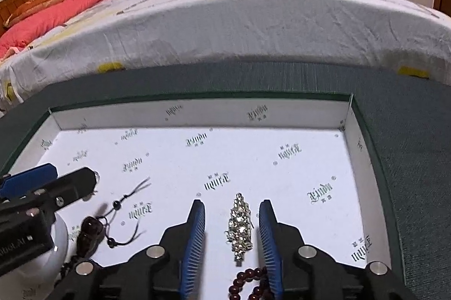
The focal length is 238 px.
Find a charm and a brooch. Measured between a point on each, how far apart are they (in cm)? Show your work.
Charm: pixel (90, 235), depth ≈ 13.5 cm
Brooch: pixel (241, 228), depth ≈ 13.9 cm
Offset in the image plane ≈ 10.4 cm
Depth offset = 13.9 − 13.5 = 0.4 cm
Total distance = √(offset in the image plane² + depth offset²) = √(10.4² + 0.4²) = 10.4 cm
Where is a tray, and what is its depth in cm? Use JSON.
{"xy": [358, 147], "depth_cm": 15.2}
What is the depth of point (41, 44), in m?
0.536
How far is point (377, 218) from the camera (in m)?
0.111
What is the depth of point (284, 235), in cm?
9.1
